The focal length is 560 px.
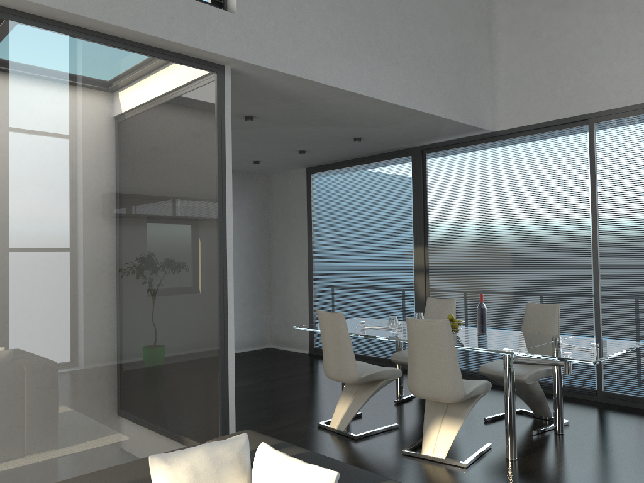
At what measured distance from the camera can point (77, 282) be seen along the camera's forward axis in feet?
10.1

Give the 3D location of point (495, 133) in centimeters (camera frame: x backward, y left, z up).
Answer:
(-596, -186, 115)

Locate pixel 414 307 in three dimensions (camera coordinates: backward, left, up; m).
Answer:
(-6.74, -1.11, -0.79)

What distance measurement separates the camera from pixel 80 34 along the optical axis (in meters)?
3.13

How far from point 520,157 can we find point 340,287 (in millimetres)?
2971

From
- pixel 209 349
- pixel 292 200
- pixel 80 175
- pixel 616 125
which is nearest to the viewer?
pixel 80 175

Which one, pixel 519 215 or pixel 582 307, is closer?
pixel 582 307

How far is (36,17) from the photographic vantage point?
9.74 ft

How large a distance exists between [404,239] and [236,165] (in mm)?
2611

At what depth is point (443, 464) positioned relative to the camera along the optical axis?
369 centimetres

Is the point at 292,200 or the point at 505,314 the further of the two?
the point at 292,200

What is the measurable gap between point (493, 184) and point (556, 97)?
41.9 inches

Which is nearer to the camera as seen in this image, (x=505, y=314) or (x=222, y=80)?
(x=222, y=80)

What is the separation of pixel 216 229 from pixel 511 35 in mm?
4011

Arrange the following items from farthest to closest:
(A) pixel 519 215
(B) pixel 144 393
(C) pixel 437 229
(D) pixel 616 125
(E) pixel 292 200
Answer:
(E) pixel 292 200 → (C) pixel 437 229 → (A) pixel 519 215 → (D) pixel 616 125 → (B) pixel 144 393

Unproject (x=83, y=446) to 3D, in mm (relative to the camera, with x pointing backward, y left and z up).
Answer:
(-3065, 1311, -1125)

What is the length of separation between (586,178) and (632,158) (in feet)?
1.41

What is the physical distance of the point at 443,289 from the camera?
6.46 meters

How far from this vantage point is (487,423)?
15.0 feet

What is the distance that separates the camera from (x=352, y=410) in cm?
441

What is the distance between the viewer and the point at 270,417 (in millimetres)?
4866

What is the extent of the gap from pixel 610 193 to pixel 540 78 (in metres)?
1.36

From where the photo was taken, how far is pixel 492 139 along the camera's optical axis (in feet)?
19.7
